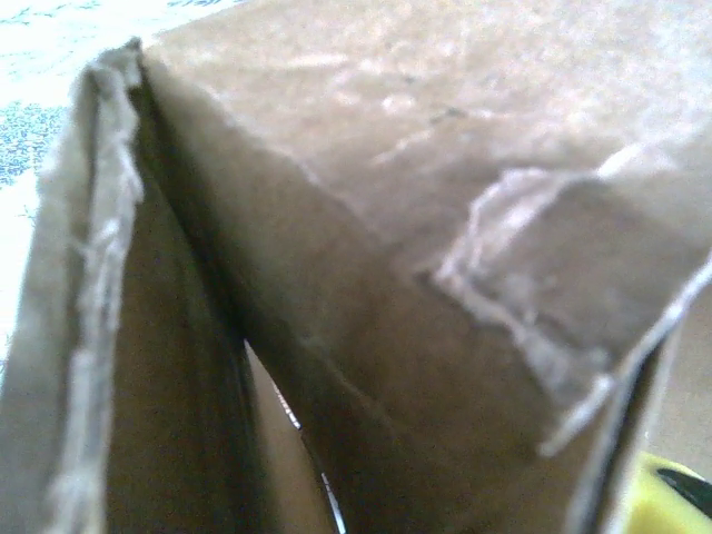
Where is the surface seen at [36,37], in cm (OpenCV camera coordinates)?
(-24.8, -17.6, 32.9)

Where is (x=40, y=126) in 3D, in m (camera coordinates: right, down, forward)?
(-0.204, -0.090, 0.274)

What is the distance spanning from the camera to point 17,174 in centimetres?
25.0

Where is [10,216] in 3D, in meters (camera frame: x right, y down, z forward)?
(-0.190, -0.028, 0.233)

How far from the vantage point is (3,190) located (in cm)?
24.3

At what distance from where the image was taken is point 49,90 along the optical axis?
293 millimetres

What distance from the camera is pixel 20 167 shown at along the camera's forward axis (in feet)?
0.83

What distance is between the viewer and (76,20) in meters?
0.34

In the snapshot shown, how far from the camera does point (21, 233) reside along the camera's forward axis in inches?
8.95

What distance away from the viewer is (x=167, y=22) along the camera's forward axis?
0.34 metres

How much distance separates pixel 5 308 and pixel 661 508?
254 mm

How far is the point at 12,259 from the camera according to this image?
0.715ft

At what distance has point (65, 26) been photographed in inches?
13.28
